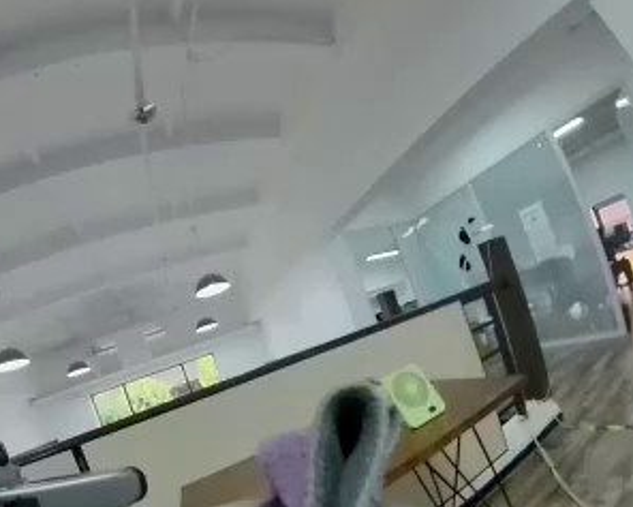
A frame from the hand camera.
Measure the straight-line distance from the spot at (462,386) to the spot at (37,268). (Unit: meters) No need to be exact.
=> 5.1 m.
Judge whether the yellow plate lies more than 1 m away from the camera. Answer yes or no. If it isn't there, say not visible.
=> not visible
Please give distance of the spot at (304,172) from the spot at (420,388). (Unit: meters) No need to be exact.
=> 3.4 m.
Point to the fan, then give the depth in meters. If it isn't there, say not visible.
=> (411,398), 0.8 m
